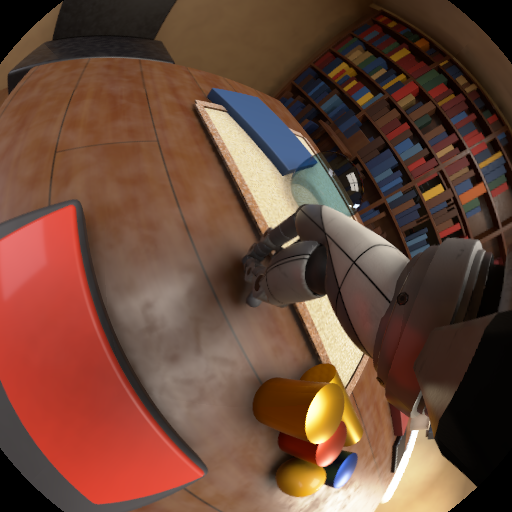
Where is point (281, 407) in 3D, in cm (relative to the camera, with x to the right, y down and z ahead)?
(2.2, 13.1, 13.0)

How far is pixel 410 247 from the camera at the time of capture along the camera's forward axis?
1.686 meters

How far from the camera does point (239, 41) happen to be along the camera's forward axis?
1.392 metres

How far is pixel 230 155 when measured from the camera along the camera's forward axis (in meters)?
0.257

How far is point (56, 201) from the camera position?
0.352 ft

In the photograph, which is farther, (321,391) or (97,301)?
(321,391)

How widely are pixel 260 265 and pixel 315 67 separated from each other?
309.8cm

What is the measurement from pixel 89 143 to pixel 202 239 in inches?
7.58

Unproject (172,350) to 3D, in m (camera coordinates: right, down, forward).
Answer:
(-0.070, 0.080, 0.139)

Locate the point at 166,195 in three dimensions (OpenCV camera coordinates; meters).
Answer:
(-0.097, -0.066, 0.188)

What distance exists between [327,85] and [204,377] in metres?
3.207

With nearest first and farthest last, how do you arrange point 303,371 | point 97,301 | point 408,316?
point 408,316, point 97,301, point 303,371

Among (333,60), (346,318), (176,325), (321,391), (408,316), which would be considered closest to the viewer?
(408,316)

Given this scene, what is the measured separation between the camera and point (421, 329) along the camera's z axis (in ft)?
0.104

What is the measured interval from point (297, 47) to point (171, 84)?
10.739 ft

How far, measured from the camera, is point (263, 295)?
12.1cm

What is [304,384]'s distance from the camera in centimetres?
14.5

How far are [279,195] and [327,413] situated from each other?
0.961ft

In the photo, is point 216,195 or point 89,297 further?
point 216,195

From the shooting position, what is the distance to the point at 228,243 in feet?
0.707

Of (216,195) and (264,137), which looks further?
(264,137)

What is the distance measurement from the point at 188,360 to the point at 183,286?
67mm

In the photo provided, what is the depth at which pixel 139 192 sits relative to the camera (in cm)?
16.9
